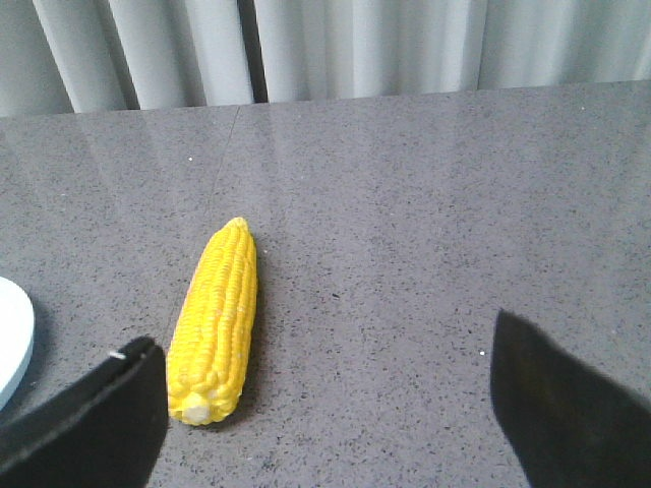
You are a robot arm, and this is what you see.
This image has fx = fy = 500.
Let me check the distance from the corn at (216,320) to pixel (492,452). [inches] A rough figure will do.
7 in.
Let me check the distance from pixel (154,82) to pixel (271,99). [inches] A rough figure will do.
6 in.
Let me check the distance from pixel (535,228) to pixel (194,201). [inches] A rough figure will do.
12 in.
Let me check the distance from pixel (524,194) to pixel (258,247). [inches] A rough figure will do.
10 in.
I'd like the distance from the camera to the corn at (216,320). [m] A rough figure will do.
0.30 m.
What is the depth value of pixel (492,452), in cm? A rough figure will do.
28 cm.
